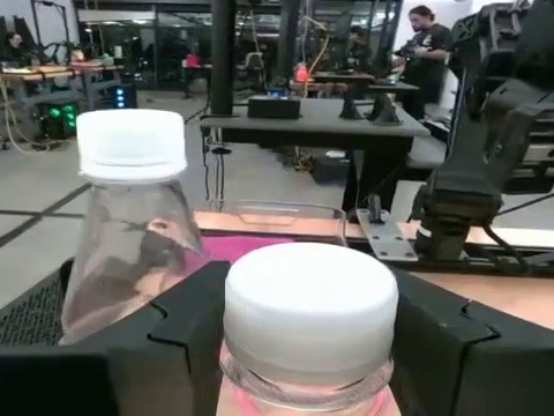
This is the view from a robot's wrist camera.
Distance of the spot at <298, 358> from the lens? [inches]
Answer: 3.0in.
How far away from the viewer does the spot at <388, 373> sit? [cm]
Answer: 8.4cm.
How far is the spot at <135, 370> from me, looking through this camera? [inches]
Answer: 2.1in.
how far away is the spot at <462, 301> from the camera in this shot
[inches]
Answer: 2.8in.
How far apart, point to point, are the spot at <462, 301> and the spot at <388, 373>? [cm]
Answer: 2.6cm.
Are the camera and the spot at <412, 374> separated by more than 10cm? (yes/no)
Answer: No.
